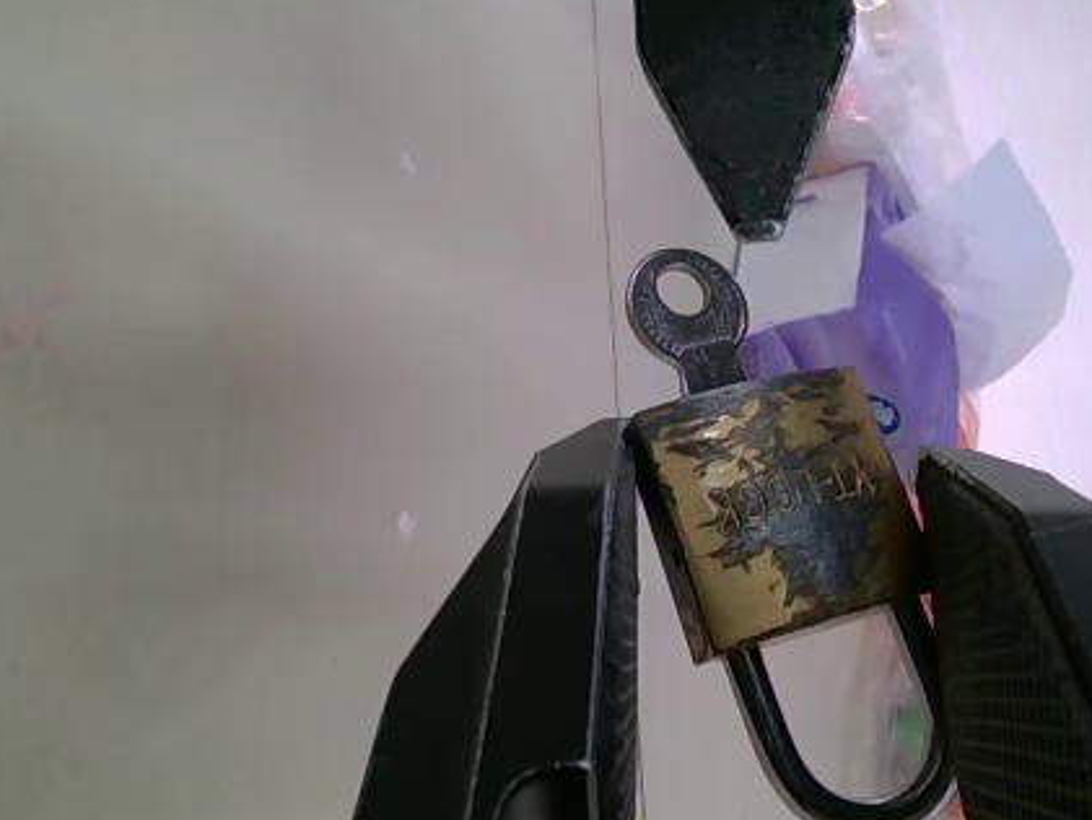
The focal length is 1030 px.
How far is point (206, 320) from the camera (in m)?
0.172
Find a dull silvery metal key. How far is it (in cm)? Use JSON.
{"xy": [691, 310], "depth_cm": 11.6}
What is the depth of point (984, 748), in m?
0.079
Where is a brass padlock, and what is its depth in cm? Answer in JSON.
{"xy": [782, 509], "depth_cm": 9.6}
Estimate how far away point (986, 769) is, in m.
0.078
